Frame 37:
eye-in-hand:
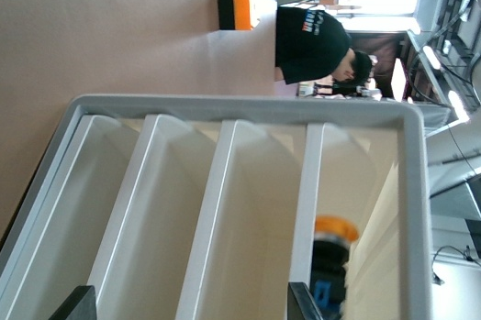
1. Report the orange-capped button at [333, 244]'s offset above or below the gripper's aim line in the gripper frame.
0.2 centimeters up.
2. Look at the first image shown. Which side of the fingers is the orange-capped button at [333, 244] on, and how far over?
8.7 centimeters right.
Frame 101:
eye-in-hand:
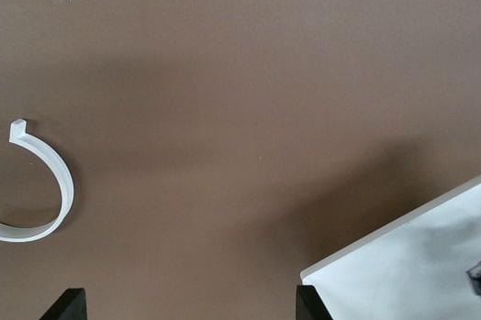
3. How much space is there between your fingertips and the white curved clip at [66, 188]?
Approximately 35.9 centimeters.
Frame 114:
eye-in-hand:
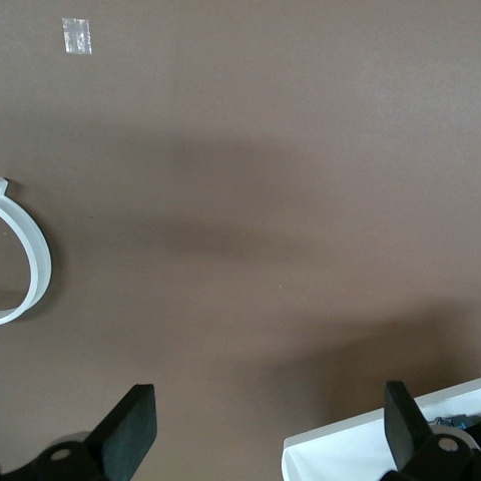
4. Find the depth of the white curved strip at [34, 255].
Approximately 40.4 centimeters.
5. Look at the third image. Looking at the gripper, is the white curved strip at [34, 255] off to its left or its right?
Left.
